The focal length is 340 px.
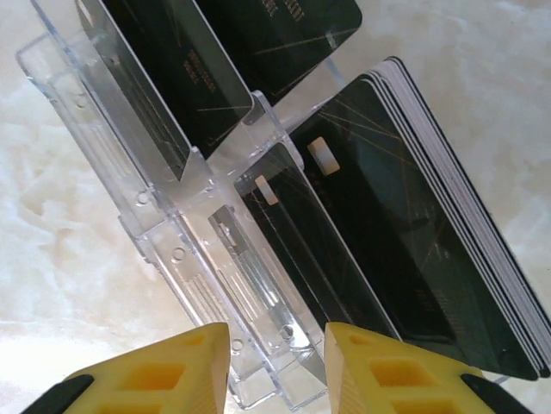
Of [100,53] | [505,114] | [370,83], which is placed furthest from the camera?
[505,114]

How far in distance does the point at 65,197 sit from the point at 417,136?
7.18 inches

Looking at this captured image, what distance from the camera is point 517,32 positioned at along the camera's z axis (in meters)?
0.20

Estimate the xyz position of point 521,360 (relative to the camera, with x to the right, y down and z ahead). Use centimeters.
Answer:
(6.2, 3.7, 8.4)

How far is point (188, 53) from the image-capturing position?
105 millimetres

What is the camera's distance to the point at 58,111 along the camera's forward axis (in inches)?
7.18

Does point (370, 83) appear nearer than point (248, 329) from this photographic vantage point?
Yes

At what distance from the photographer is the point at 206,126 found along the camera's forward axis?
0.12 metres

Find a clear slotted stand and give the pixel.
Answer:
(189, 250)

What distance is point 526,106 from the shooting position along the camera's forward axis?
0.666ft

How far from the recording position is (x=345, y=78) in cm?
19.4

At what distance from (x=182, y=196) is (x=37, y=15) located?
0.403 feet

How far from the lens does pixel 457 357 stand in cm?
9.9

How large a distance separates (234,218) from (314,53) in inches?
4.47

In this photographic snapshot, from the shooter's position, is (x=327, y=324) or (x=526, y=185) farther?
(x=526, y=185)

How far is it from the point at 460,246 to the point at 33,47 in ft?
0.73

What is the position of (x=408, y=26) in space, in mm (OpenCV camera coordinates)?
(78, -107, 196)

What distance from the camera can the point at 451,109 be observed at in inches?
7.85

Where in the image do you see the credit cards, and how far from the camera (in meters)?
[413,241], 0.091 meters
